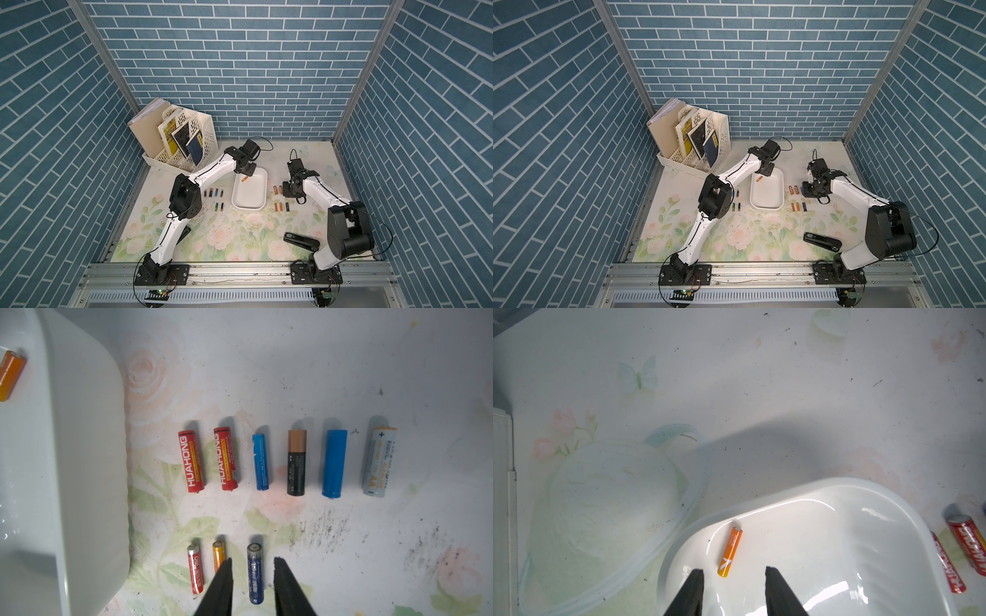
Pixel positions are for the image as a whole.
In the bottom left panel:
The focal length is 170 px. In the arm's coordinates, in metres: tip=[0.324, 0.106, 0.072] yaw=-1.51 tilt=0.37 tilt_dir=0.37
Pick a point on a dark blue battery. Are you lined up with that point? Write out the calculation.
Dark blue battery: pixel (254, 574)
Spot straight below the gripper: (256, 518)
Error right in the image ≈ 0.000 m
Error up in the image ≈ -0.043 m
Image right, in the arm's axes = (cos(yaw), sin(yaw)) = (cos(-1.51), sin(-1.51)) = (0.061, -0.998)
Image up, in the arm's axes = (-sin(yaw), cos(yaw)) = (0.998, 0.061)
Move = error right · image right + error up · image up = 0.000 · (0.061, -0.998) + (-0.043) · (0.998, 0.061) = (-0.043, -0.003) m
Target = tip + move = (0.324, 0.106) + (-0.043, -0.003) = (0.281, 0.103) m
Length of the move = √((-0.043)² + (-0.003)²) = 0.043 m
Lined up (within 0.02 m)? 0.043 ≥ 0.02, so no
